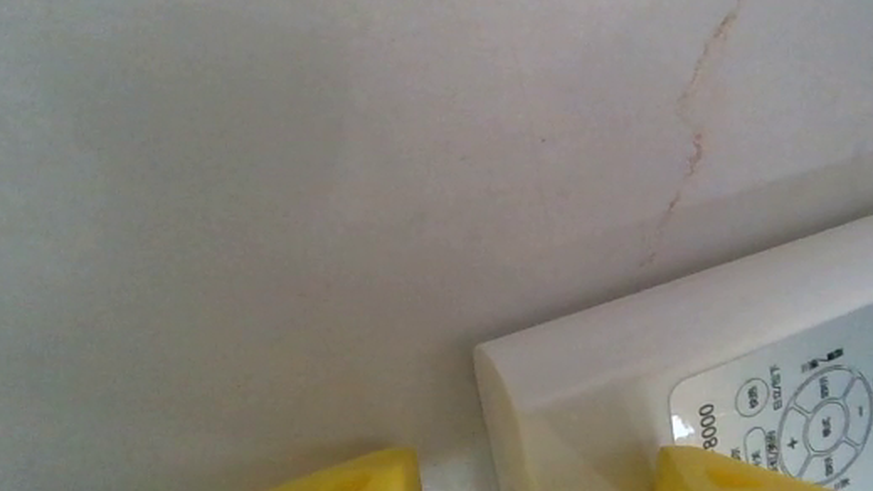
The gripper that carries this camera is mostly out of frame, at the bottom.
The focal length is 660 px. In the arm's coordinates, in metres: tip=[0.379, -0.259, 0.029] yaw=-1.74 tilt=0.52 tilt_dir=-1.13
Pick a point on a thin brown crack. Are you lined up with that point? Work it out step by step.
Thin brown crack: at (710, 54)
Spot straight below the gripper: (536, 480)
Gap right in the picture ≈ 0.034 m
Gap up in the picture ≈ 0.061 m
Picture right, in the arm's axes = (cos(yaw), sin(yaw)) = (cos(-1.74), sin(-1.74)) = (-0.168, -0.986)
Picture up, in the arm's axes = (-sin(yaw), cos(yaw)) = (0.986, -0.168)
Move = gap right × picture right + gap up × picture up = 0.034 × (-0.168, -0.986) + 0.061 × (0.986, -0.168) = (0.054, -0.044) m
New position = tip + move = (0.379, -0.259) + (0.054, -0.044) = (0.433, -0.303) m
Distance to move = √(0.054² + (-0.044)²) = 0.070 m
Lined up (within 0.02 m)? 0.070 ≥ 0.02, so no
